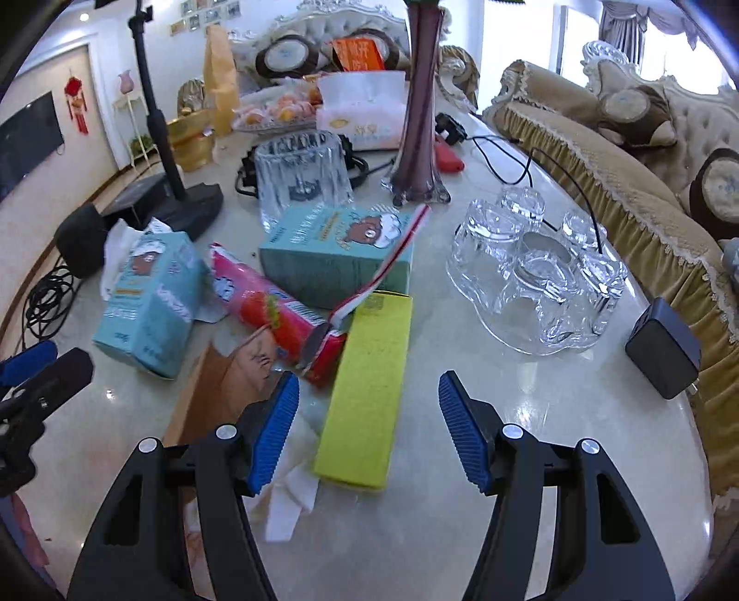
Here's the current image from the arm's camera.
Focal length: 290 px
the point at (355, 216) to the point at (446, 395) depth separation ... 2.2 inches.
measured depth of the point at (369, 145) ... 13.6 inches.
the point at (391, 175) camera distance ... 10.6 inches.
lens-to-point at (228, 387) distance ... 4.6 inches.
direct distance the point at (554, 279)–the point at (446, 395) ... 3.8 inches.
distance from camera to the point at (498, 242) ... 6.1 inches.
